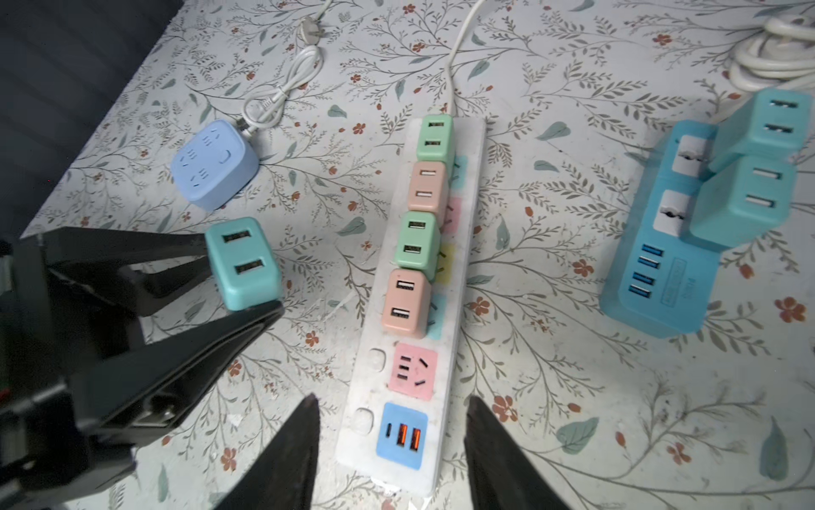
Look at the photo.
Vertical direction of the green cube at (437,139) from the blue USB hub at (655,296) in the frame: up
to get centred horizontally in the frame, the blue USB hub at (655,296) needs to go left.
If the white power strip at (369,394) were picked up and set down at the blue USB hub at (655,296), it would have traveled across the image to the right.
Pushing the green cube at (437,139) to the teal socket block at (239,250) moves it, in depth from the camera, closer
